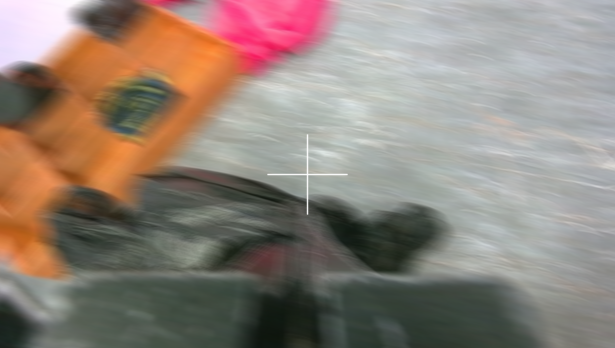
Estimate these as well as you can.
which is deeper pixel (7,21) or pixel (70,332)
pixel (7,21)
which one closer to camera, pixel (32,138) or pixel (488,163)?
pixel (488,163)
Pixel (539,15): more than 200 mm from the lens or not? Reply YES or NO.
YES
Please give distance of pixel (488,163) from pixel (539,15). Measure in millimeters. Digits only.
206
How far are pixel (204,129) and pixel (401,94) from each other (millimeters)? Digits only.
244
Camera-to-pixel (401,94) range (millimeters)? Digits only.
382
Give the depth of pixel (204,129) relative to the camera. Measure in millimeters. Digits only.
422
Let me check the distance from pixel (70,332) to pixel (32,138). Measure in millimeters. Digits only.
527
